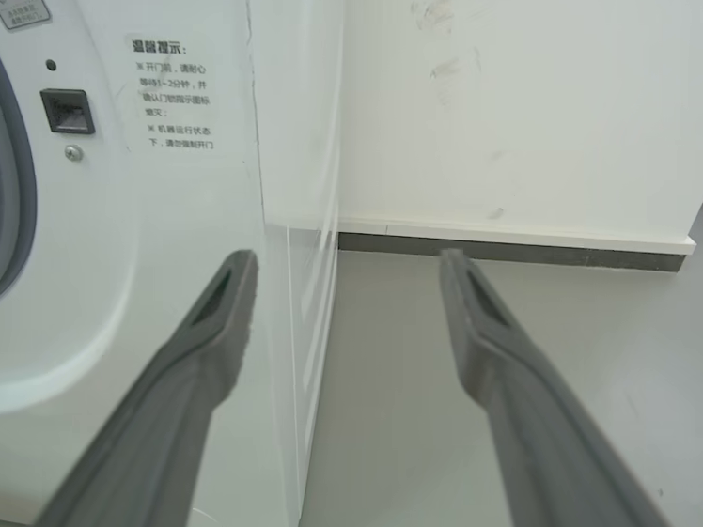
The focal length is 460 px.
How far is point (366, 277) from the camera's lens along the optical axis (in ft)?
2.964

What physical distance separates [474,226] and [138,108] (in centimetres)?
79.0

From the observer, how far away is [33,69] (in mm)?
213

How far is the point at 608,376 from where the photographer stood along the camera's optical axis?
28.66 inches

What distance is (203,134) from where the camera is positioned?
0.206m

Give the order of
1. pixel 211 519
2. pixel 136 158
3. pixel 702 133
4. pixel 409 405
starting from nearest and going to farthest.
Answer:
pixel 136 158
pixel 211 519
pixel 409 405
pixel 702 133

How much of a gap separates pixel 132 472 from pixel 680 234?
1052 millimetres

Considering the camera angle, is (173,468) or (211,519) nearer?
(173,468)

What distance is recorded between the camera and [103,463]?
0.063 metres

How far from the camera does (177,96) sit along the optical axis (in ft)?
0.643

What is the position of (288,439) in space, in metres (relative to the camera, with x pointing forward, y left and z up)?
(0.386, 0.052, -0.143)

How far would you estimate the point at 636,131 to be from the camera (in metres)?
0.780

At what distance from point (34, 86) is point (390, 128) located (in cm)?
66.1

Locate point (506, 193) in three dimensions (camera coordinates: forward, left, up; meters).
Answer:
(0.869, -0.289, 0.132)

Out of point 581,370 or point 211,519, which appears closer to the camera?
point 211,519

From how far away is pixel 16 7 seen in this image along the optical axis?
19.6cm

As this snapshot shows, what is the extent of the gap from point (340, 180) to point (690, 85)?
604mm

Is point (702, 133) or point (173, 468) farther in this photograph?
point (702, 133)

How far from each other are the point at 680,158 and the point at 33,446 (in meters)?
0.996

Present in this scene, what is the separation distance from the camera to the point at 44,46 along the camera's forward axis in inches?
8.09

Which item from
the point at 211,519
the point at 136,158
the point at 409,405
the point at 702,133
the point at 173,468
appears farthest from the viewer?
the point at 702,133

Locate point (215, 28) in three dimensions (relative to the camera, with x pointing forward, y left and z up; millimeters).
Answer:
(179, 55, 95)

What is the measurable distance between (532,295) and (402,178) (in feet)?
1.072
